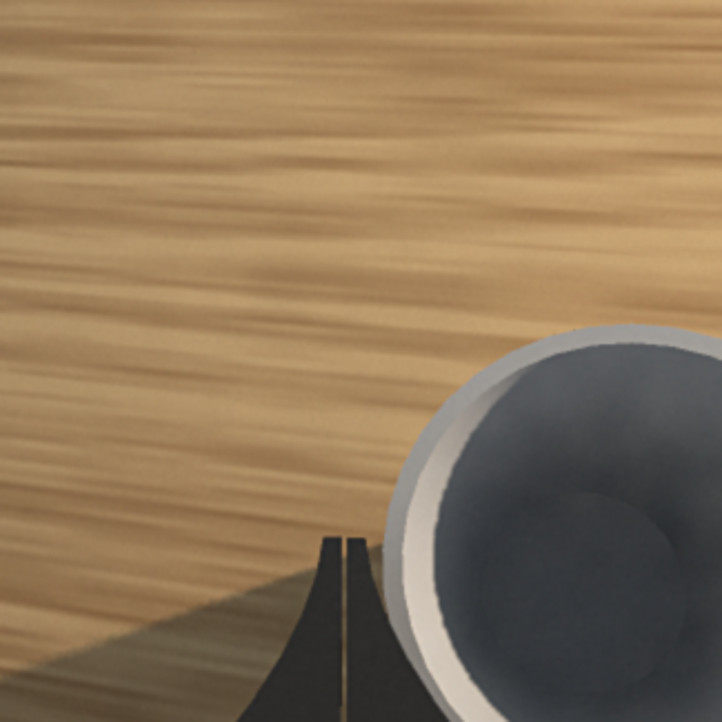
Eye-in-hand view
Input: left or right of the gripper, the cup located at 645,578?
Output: right
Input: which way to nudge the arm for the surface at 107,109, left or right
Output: left
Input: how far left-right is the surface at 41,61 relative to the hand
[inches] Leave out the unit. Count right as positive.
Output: -3.6
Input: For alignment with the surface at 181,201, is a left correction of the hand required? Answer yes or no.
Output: Yes.
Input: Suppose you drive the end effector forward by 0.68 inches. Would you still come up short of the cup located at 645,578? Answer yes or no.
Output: Yes.
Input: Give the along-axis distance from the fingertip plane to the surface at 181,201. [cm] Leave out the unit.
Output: 14.0
